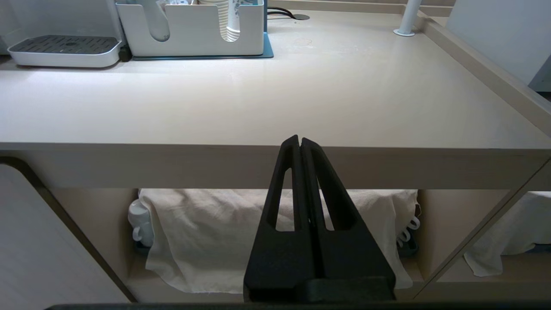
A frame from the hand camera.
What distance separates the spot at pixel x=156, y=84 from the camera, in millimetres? 513
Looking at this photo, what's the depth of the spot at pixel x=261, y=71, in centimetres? 56.8
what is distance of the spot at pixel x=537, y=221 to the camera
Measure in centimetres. 73.2
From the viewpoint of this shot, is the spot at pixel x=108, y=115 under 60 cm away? Yes
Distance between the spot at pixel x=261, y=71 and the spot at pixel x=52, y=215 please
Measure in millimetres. 461
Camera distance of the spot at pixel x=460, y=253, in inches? 26.0
